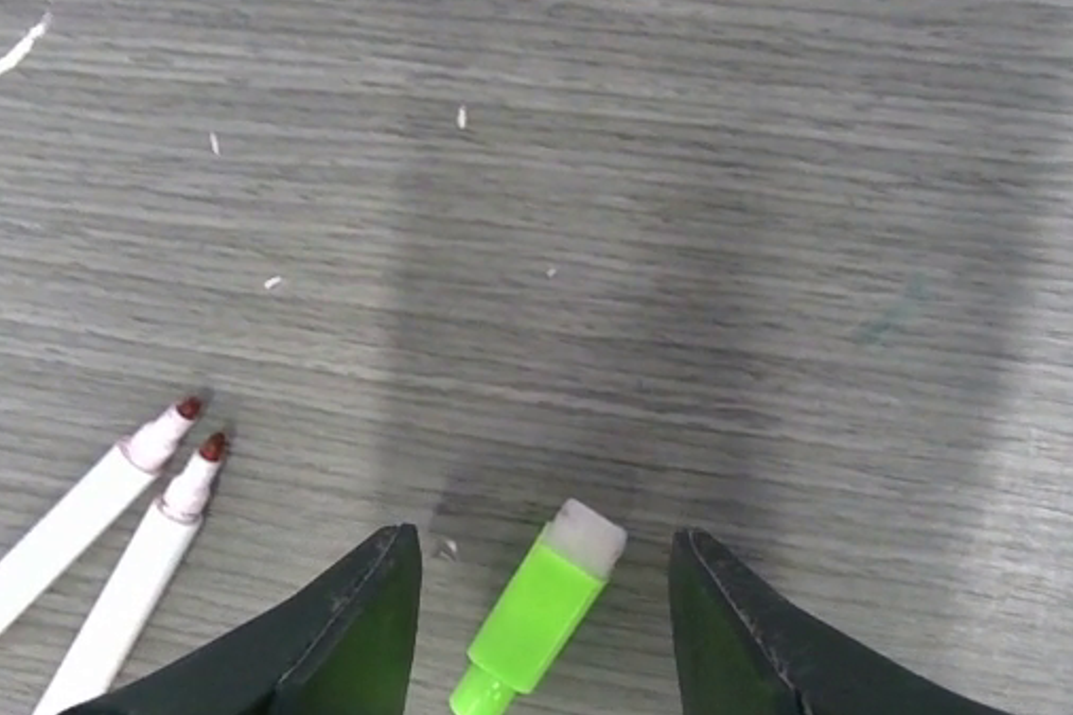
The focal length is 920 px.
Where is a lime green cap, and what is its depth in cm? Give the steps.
Location: (535, 622)
Opposite edges: (499, 597), (568, 643)
Size in the image = √((568 − 499)² + (643 − 597)²) = 83 px
Real size ≈ 1.3 cm
Distance from the camera = focal length × real size / size in the image = 920 × 1.3 / 83 = 14.4 cm
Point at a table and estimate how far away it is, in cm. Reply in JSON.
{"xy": [940, 240], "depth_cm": 13.5}
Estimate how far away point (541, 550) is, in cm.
14.5
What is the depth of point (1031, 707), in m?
0.145
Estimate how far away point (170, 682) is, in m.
0.085
